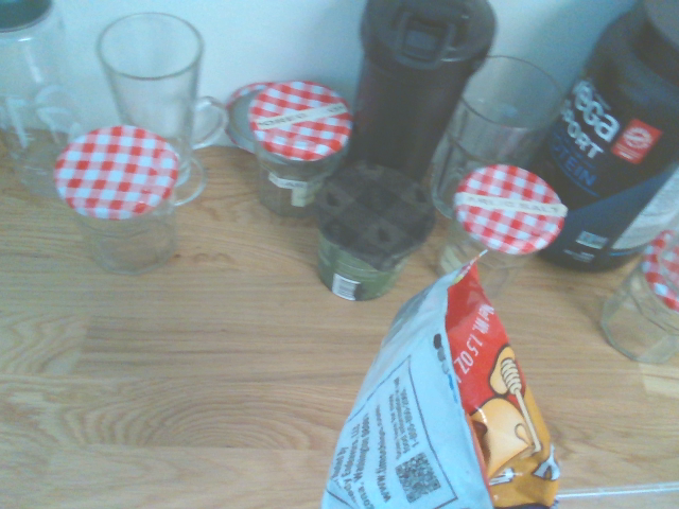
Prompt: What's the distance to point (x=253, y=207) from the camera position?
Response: Looks like 576 mm.

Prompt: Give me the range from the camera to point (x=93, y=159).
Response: Point (x=93, y=159) sits about 465 mm away.

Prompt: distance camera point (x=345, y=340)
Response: Its depth is about 514 mm.

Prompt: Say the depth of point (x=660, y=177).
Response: Maybe 462 mm.

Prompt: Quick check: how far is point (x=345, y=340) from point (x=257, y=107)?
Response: Estimated: 200 mm.

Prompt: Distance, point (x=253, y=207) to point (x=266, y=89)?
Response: About 106 mm, straight-line.

